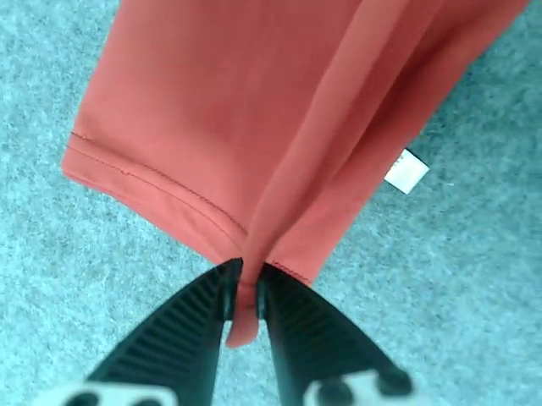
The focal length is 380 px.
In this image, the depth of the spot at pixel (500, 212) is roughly 0.160 m.
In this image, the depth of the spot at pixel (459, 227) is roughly 0.165 m.
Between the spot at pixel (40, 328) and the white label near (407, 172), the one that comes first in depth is the white label near (407, 172).
